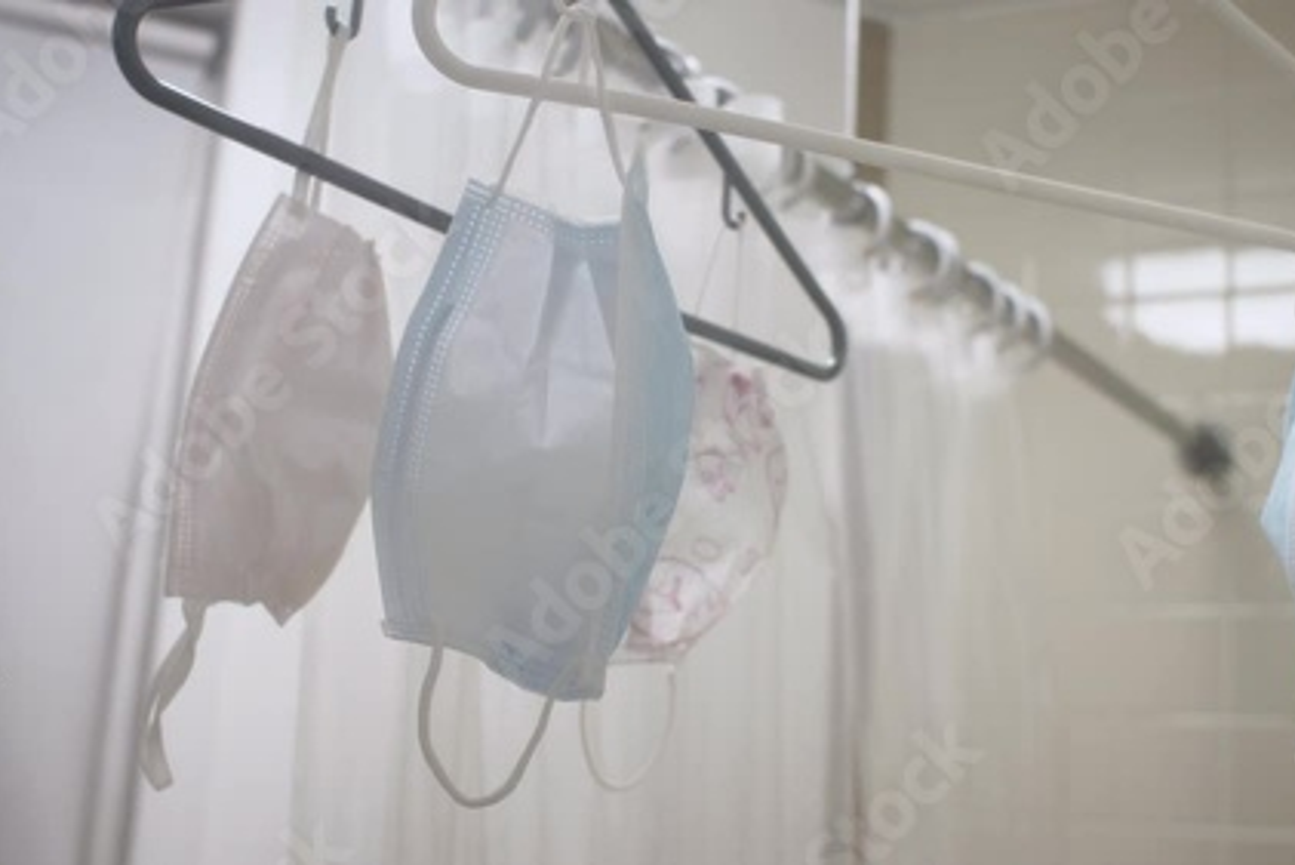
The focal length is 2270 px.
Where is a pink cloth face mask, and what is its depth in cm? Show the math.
Position in the image: (278, 429)
Endpoints: (167, 786), (346, 35)
Size in the image = √((346 − 167)² + (786 − 35)²) = 772 px
Physical size ≈ 32.4 cm
Distance = focal length × physical size / size in the image = 2270 × 32.4 / 772 = 95.3 cm
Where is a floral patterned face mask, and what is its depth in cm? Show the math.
Position in the image: (709, 531)
Endpoints: (619, 789), (758, 374)
Size in the image = √((758 − 619)² + (789 − 374)²) = 438 px
Physical size ≈ 22.6 cm
Distance = focal length × physical size / size in the image = 2270 × 22.6 / 438 = 117.1 cm
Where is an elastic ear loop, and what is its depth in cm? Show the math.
Position in the image: (167, 694)
Endpoints: (149, 780), (195, 601)
Size in the image = √((195 − 149)² + (780 − 601)²) = 185 px
Physical size ≈ 7.5 cm
Distance = focal length × physical size / size in the image = 2270 × 7.5 / 185 = 92.0 cm
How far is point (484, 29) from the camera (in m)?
1.130
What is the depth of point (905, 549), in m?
1.406
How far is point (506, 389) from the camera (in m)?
0.900
